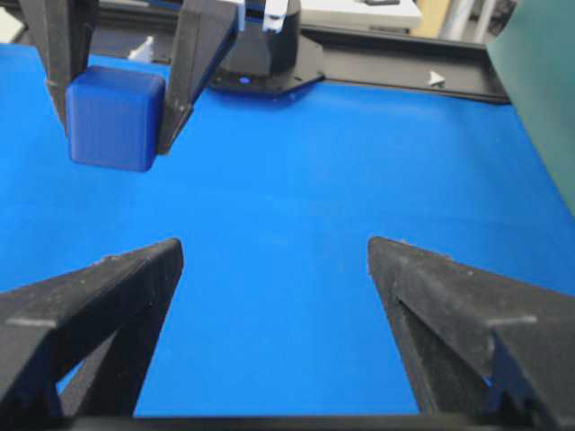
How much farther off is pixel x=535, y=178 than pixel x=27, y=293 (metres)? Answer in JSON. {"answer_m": 0.570}
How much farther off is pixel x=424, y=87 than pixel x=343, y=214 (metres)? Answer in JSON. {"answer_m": 0.187}
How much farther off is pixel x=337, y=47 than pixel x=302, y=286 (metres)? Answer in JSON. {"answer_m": 0.328}
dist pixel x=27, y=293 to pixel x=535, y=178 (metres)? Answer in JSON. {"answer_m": 0.665}
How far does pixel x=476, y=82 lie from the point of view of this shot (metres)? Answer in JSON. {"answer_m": 0.824}
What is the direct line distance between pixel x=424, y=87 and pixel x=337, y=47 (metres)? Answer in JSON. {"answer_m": 0.148}
